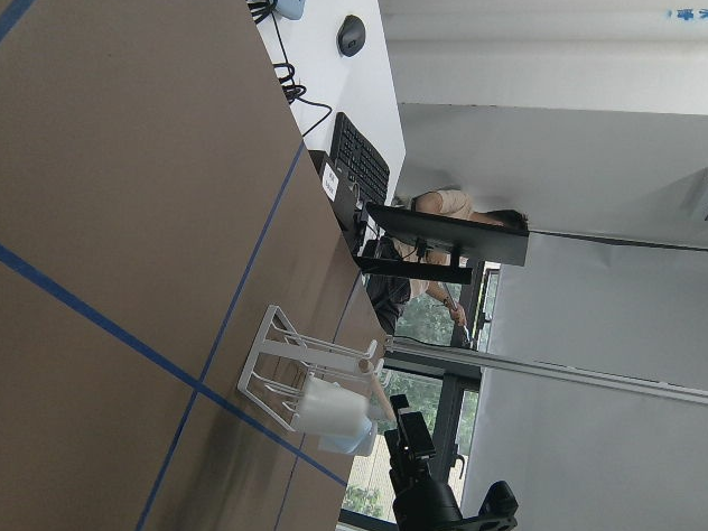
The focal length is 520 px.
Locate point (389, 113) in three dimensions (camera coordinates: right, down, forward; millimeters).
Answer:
(105, -451, 1552)

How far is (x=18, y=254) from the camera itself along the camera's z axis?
38.1 centimetres

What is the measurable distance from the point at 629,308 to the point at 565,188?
2.300 feet

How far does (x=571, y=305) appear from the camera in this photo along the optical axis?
272.4 cm

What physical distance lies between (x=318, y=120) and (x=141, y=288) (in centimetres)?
67.9

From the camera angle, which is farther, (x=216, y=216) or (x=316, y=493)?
(x=316, y=493)

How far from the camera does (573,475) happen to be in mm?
2316

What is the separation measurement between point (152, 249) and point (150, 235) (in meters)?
0.014

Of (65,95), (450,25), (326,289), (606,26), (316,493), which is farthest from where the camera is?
(450,25)

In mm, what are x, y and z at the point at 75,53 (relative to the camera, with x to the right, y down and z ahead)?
(-217, -165, 405)

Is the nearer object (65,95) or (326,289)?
(65,95)

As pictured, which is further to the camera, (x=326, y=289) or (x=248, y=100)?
(x=326, y=289)

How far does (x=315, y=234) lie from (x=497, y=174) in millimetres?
1940

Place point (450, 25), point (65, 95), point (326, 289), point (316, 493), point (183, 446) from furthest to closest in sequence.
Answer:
point (450, 25)
point (316, 493)
point (326, 289)
point (183, 446)
point (65, 95)

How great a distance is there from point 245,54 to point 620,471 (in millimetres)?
2406

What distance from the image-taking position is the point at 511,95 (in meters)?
2.248

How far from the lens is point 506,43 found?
7.832 feet

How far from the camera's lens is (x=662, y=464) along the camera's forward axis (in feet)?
7.423

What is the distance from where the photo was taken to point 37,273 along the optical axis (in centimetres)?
39.8

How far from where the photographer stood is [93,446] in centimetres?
47.5

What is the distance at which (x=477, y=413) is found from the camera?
254.3 cm

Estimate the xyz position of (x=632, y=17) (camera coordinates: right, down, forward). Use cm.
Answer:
(113.5, -101.2, 212.0)

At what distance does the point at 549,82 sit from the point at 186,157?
2.079 m
